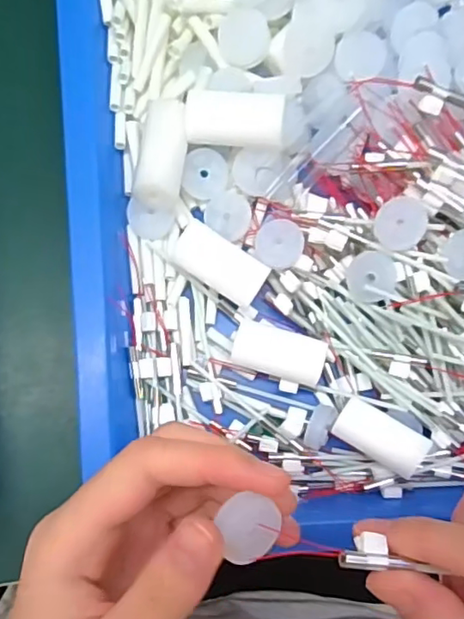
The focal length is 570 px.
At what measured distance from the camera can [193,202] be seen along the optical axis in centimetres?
28.0

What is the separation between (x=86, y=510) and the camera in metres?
0.16

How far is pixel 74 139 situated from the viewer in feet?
0.84

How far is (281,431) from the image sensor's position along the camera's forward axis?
24.8cm

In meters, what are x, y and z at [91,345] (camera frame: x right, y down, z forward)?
(-0.058, 0.017, 0.240)

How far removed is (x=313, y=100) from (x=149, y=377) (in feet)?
0.46

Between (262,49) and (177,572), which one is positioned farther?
(262,49)

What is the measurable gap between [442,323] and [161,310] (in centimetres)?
12.5

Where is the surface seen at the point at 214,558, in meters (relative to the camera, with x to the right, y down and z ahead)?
(-0.005, 0.067, 0.142)

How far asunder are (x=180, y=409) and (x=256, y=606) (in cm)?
28.9

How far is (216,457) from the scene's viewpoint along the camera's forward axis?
0.16 m

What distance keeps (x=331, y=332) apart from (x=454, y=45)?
131 mm

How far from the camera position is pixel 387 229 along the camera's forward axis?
253 millimetres

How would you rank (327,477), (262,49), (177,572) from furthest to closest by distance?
(262,49), (327,477), (177,572)

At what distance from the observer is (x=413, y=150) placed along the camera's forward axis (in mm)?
265

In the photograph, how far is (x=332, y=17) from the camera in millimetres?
268

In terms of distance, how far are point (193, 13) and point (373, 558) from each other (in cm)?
23.1

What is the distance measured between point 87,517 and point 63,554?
0.01m

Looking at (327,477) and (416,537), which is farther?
(327,477)

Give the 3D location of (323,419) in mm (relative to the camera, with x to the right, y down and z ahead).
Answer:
(41, 51, 250)

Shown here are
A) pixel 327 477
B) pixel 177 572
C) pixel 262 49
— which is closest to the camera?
pixel 177 572

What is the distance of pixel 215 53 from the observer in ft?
0.90
